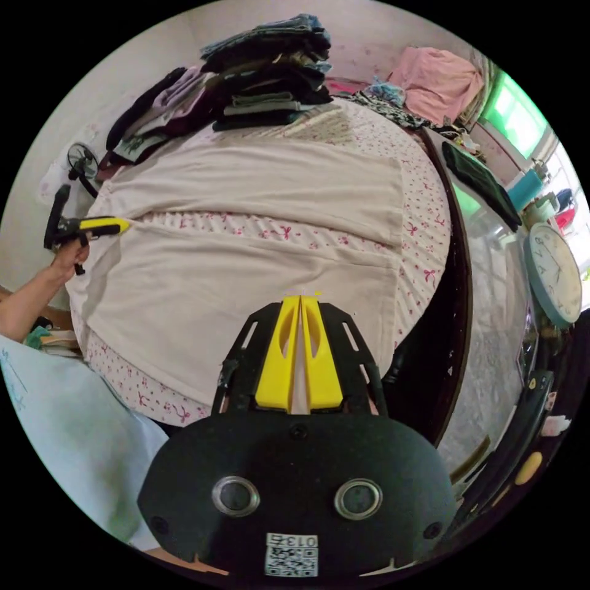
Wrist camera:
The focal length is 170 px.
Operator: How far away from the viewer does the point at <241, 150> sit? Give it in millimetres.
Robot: 274
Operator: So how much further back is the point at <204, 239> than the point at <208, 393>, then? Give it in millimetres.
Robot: 45
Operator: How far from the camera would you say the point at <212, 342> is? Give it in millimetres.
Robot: 186
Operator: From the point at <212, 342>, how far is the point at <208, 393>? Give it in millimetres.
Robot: 64
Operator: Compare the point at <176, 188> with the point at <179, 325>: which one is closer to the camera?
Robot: point at <179, 325>
